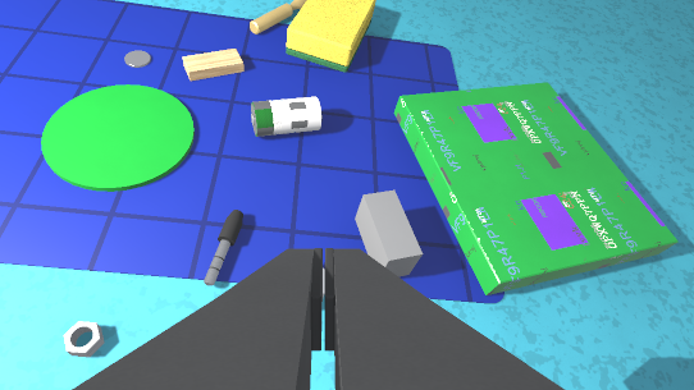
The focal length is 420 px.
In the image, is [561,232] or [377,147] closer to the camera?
[561,232]

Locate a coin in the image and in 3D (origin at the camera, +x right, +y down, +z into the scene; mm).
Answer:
[137, 59], at (-177, -114, 351)

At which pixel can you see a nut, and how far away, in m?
[77, 333], 0.219 m

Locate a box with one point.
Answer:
(526, 186)

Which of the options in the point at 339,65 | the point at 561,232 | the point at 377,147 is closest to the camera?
the point at 561,232

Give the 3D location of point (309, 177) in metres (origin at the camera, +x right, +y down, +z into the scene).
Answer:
(-0.028, -0.013, 0.312)

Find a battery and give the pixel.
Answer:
[286, 115]

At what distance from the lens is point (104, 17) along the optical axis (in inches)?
14.90

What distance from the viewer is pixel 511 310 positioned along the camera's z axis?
27.8cm

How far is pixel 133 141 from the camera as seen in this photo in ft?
0.977

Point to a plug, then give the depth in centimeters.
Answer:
(225, 241), 26.0 centimeters

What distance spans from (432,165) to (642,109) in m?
0.261

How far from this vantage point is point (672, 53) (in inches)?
20.05

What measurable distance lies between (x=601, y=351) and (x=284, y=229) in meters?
0.214

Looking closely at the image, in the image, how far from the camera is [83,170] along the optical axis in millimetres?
277

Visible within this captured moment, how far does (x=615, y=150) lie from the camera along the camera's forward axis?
0.390 m

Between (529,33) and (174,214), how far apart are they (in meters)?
0.424

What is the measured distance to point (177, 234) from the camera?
0.266 m

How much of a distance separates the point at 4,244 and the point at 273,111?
187mm

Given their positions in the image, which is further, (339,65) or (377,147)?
(339,65)

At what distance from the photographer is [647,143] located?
402 mm

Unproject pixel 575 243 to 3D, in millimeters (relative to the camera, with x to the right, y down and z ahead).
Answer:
(152, 33, 291)

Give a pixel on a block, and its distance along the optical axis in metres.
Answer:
(387,233), 0.260 metres
